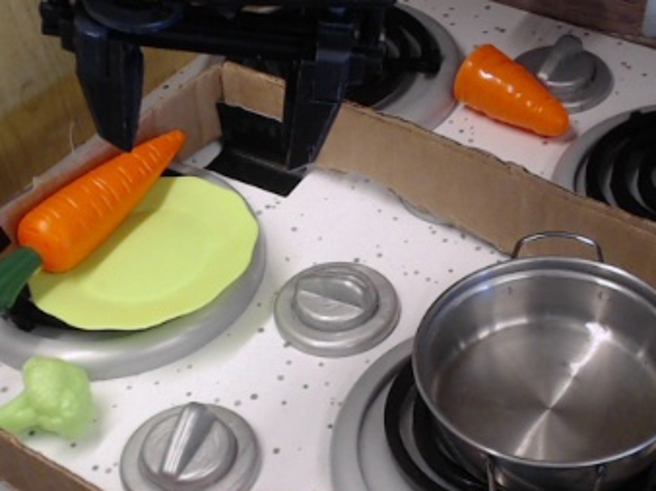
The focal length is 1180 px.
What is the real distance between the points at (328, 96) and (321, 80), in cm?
0.7
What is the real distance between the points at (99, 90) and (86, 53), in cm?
1.5
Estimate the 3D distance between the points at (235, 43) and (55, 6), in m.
0.053
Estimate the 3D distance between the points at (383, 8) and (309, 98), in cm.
3.6
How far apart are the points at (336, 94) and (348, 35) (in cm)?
1.8
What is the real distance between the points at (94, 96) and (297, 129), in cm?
6.2
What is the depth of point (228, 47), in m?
0.353
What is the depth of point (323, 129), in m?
0.368
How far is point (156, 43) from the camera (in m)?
0.352
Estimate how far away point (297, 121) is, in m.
0.365
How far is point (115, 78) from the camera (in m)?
0.351
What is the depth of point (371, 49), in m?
0.352
